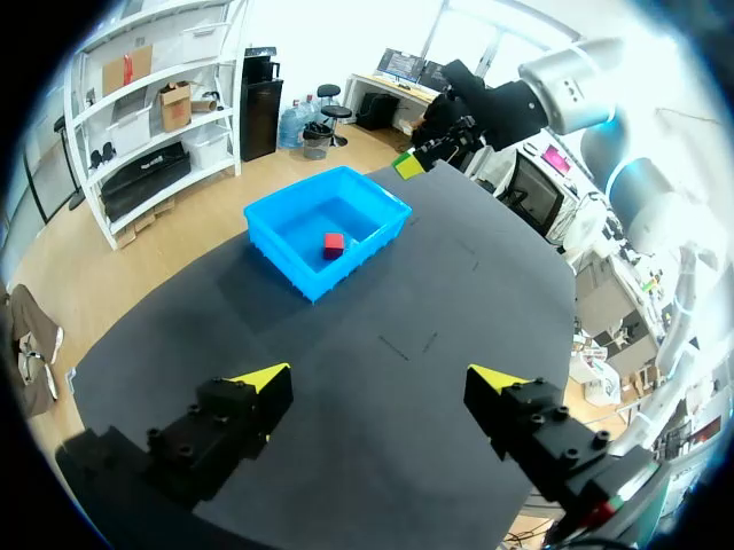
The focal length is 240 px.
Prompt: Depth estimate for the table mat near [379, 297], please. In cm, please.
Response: about 36.8cm

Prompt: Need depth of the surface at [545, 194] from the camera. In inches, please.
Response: about 42.5in

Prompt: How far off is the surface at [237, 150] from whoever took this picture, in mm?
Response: about 1341mm

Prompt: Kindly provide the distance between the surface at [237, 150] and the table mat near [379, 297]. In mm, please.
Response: about 1702mm

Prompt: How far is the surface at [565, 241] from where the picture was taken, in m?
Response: about 1.022m

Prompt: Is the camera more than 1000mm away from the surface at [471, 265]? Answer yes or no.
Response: no

